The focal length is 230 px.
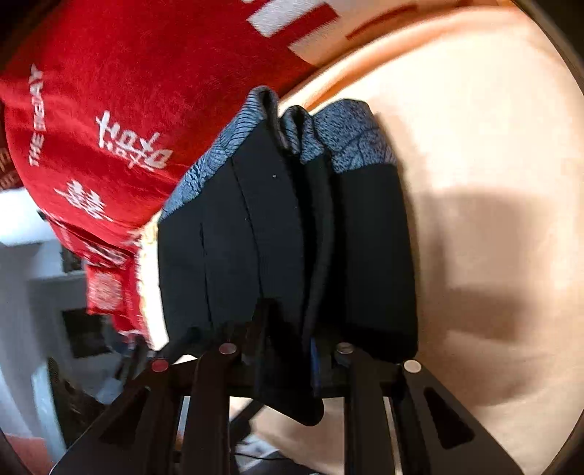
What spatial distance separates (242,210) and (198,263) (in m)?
0.084

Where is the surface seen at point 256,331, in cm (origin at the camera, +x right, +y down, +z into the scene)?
(-1.3, 3.5, 9.2)

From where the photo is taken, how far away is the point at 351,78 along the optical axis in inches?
5.70

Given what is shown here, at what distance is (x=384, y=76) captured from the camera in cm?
12.6

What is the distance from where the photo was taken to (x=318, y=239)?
11.0 cm

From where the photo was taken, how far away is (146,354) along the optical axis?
15.5 centimetres

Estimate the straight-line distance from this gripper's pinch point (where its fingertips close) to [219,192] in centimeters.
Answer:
9.6

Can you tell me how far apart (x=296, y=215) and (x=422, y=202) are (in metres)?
0.080

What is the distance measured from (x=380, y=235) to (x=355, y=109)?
8.2 centimetres

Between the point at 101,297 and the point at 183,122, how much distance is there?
161.6 cm

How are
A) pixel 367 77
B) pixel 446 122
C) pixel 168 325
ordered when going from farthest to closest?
pixel 168 325 → pixel 367 77 → pixel 446 122

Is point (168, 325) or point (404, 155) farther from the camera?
point (168, 325)

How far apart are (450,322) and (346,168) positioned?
4.31 inches

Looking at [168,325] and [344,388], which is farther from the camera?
[168,325]

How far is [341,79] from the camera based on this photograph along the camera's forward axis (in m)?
0.148

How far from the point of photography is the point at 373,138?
11.4cm

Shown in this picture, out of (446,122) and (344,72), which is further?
(344,72)

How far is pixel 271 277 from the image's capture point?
12.3 cm

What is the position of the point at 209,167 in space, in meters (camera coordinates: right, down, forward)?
(-0.061, -0.064, 0.161)

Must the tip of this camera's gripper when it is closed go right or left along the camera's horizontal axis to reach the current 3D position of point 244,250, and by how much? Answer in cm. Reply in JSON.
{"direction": "left", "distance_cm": 2.8}

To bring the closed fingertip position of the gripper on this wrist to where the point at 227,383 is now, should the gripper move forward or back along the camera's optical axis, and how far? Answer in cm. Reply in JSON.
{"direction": "back", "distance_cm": 6.7}

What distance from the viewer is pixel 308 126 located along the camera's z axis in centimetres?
12.2

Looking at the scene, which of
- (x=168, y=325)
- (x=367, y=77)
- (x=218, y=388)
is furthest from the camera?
(x=168, y=325)

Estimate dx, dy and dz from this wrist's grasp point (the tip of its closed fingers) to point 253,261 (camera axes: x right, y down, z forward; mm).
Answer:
(-21, -29, 4)

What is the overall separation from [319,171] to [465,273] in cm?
10.2

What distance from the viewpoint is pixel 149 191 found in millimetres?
391

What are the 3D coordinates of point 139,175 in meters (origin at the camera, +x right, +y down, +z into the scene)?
(-0.282, -0.141, 0.347)
